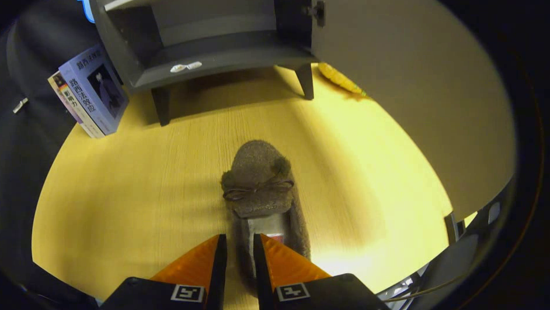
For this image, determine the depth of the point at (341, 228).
Roughly 0.243m from the viewpoint.
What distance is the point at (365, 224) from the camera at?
I'd say 0.248m.
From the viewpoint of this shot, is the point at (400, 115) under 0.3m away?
yes
